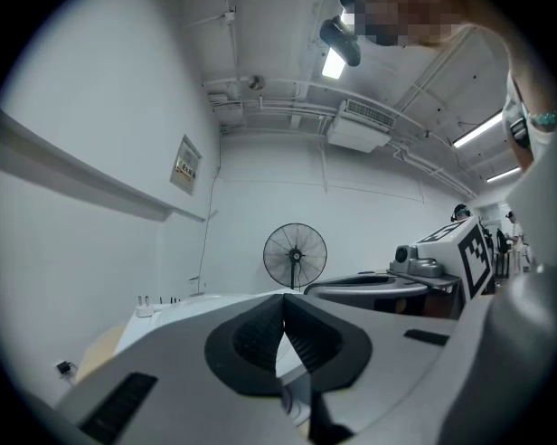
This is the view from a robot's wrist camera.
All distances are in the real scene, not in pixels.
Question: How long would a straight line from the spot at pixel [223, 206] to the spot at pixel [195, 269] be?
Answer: 0.94 meters

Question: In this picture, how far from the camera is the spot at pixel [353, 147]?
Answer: 2.06 meters

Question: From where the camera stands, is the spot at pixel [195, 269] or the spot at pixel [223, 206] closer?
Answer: the spot at pixel [195, 269]

